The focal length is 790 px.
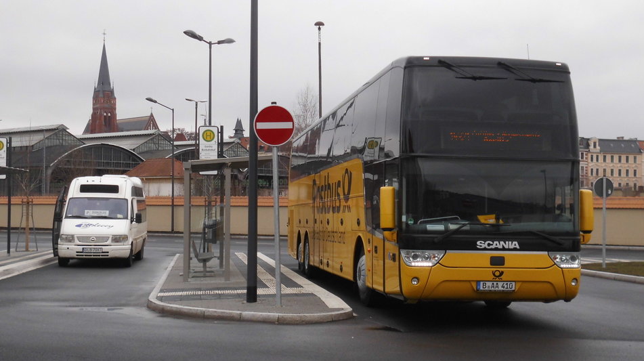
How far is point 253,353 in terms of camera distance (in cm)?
827

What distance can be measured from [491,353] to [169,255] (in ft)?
68.7

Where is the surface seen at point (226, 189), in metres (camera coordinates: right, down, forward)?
(-1.95, 0.19, 16.10)

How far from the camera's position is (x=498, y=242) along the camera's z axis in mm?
9982

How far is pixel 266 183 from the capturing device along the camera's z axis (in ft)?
242

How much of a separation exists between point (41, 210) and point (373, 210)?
44.6 meters

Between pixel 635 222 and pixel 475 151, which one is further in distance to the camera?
pixel 635 222

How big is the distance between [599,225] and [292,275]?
2134cm

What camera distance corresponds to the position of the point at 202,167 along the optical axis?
17.0m

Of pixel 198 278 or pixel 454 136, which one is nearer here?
pixel 454 136

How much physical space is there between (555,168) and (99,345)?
19.8 ft

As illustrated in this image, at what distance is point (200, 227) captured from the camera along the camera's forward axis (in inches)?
706

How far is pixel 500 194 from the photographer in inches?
396

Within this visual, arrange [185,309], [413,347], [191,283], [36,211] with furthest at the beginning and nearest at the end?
1. [36,211]
2. [191,283]
3. [185,309]
4. [413,347]

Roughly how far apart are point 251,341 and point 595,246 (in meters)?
30.1

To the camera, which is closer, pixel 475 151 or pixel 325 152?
pixel 475 151

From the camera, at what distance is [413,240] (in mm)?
9971

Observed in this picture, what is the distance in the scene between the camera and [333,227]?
586 inches

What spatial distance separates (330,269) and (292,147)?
757cm

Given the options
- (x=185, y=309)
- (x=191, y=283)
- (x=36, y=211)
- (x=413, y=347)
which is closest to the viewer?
(x=413, y=347)

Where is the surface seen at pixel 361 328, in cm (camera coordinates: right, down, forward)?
(52, 194, 1030)

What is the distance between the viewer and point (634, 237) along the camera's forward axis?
35614mm

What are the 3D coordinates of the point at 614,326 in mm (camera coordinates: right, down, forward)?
(4016, 2008, 10675)
